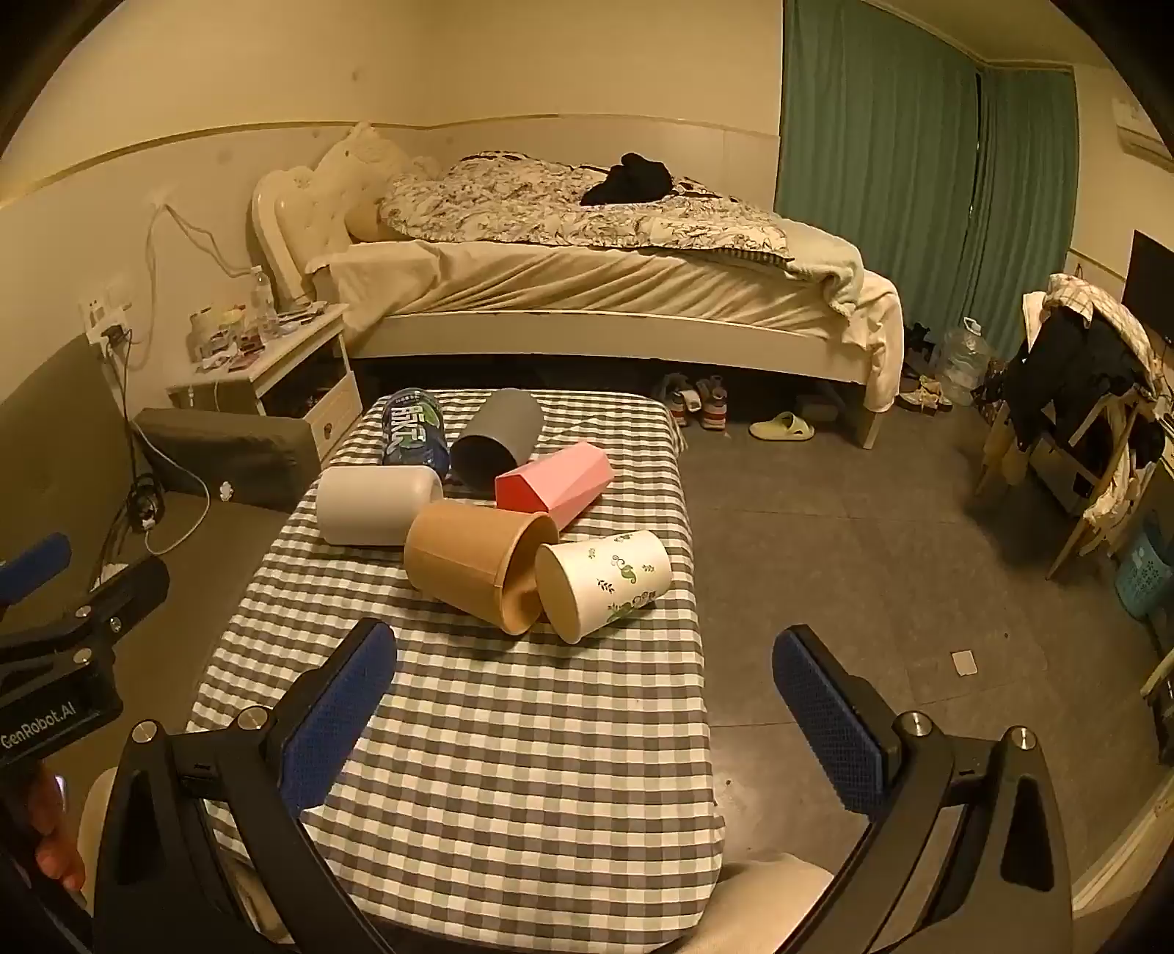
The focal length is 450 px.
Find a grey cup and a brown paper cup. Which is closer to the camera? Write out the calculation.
Grey cup: pixel (499, 439), depth ≈ 39.8 cm
Brown paper cup: pixel (467, 555), depth ≈ 28.4 cm
Depths: 28.4 < 39.8
Answer: brown paper cup
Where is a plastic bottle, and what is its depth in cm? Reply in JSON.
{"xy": [963, 356], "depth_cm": 170.6}
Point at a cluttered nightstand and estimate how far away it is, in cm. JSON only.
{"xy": [323, 382], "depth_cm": 126.2}
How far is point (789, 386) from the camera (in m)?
1.633
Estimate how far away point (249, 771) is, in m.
0.049
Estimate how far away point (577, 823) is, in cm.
21.6
